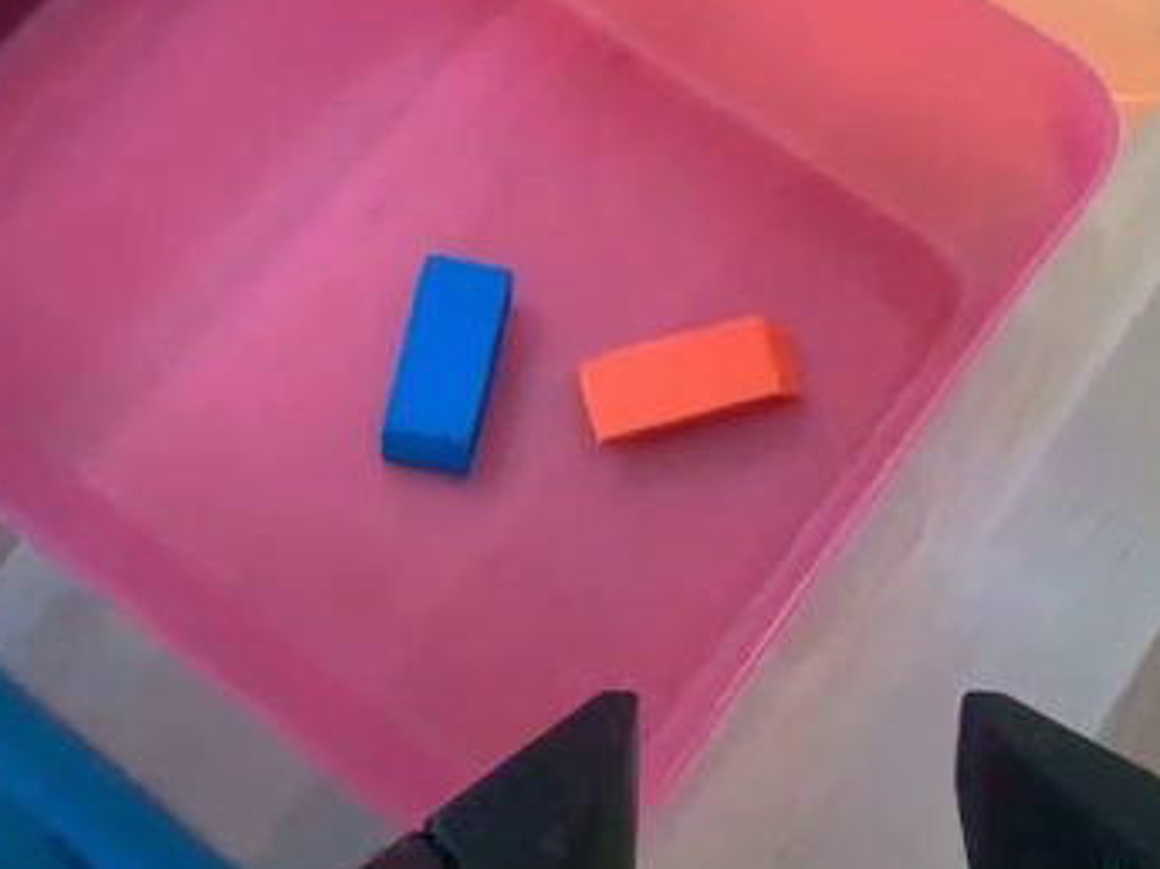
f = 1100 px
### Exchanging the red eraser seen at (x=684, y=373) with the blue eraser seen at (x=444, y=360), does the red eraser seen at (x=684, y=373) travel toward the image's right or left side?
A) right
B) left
B

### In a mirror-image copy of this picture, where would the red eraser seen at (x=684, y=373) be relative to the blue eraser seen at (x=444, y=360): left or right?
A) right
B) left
B

